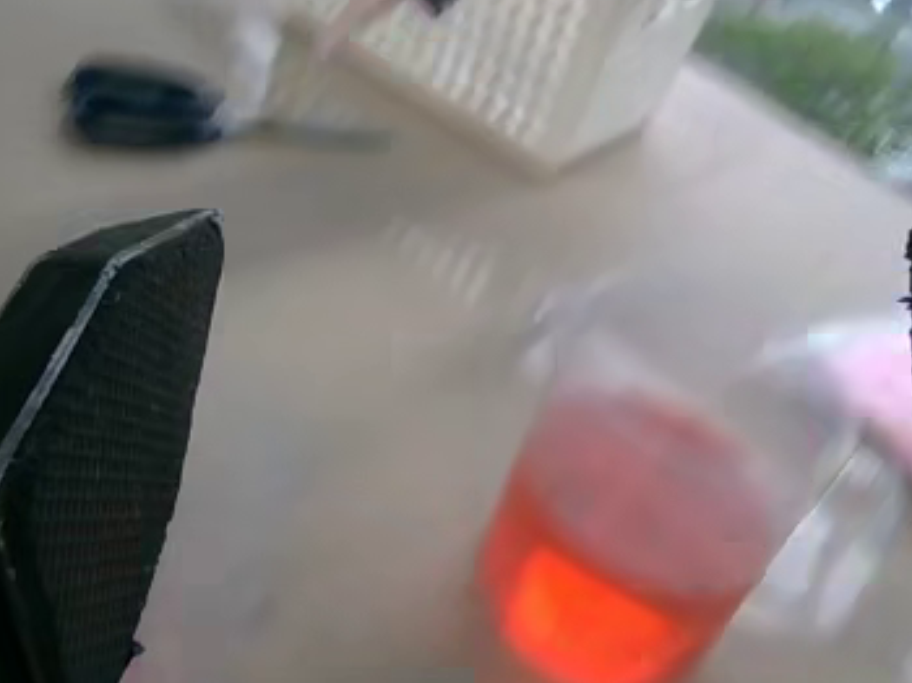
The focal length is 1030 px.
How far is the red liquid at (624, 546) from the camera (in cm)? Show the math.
Actual size ≈ 7.3 cm
Endpoints: (507, 488), (738, 603)
Size in the image = sqrt((738 - 507)^2 + (603 - 488)^2) = 258 px
Depth = focal length * actual size / size in the image = 1030 * 7.3 / 258 = 29.1 cm
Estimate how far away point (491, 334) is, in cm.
43.3
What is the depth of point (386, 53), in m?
0.603
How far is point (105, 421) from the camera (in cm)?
7.3
